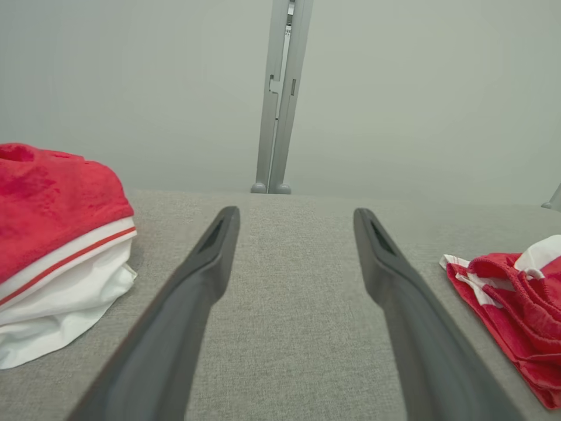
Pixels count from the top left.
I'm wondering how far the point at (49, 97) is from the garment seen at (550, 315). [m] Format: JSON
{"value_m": 0.842}
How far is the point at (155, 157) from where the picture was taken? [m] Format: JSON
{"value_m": 0.670}
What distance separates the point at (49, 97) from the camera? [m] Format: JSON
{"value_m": 0.573}
